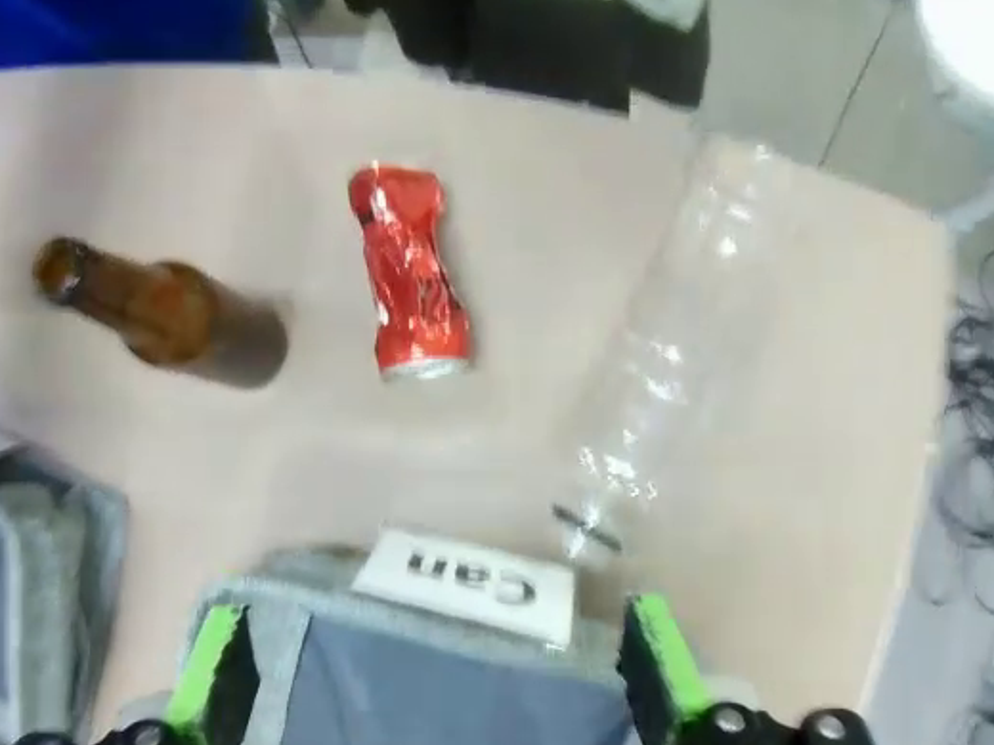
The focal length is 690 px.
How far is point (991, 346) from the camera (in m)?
1.056
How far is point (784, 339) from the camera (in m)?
0.370
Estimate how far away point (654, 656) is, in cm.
11.3
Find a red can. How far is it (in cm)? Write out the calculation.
Location: (396, 203)
Endpoints: (394, 168), (428, 377)
Size in pixels = √((428 - 394)² + (377 - 168)²) = 212 px
True size ≈ 11.9 cm
Depth = focal length × true size / size in pixels = 690 × 11.9 / 212 = 38.7 cm
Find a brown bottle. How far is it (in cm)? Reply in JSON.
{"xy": [180, 319], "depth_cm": 30.1}
